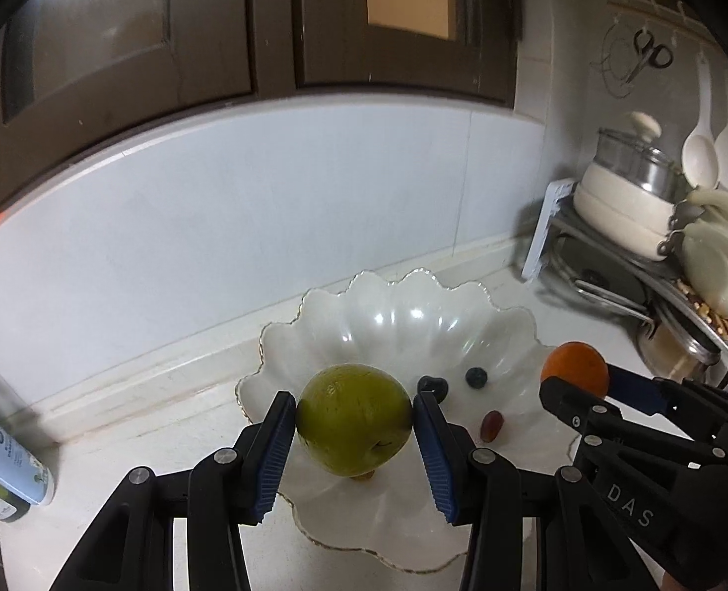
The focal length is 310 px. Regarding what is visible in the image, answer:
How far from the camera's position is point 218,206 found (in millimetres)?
219

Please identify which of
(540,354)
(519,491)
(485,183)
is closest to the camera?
(519,491)

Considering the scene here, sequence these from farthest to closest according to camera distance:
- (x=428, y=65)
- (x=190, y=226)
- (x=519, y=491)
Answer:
(x=428, y=65)
(x=190, y=226)
(x=519, y=491)

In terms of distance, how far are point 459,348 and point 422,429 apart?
22.9 centimetres

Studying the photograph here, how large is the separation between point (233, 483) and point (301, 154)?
0.24 m

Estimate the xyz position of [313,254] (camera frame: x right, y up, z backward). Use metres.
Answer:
(-0.049, 0.040, -0.296)

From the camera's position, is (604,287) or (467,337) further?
(604,287)

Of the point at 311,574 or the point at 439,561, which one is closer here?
the point at 439,561

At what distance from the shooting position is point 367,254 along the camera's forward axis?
0.33 m

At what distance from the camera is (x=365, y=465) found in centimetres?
10.0

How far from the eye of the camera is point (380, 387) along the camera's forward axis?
4.21 inches

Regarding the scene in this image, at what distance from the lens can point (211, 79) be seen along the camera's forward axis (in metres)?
0.20

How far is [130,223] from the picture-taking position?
7.18 inches

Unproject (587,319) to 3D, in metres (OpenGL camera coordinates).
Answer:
(0.348, -0.029, -0.382)

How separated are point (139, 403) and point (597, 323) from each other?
628 millimetres

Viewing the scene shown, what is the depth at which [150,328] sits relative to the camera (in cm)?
23.6

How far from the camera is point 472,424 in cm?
25.2

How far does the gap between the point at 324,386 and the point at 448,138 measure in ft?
0.99

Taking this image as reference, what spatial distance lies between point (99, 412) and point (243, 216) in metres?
0.27

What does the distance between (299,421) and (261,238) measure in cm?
19.2

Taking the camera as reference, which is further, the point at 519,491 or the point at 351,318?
the point at 351,318

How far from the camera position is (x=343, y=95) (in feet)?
0.85

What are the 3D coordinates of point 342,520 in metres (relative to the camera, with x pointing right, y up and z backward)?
(-0.013, -0.148, -0.162)
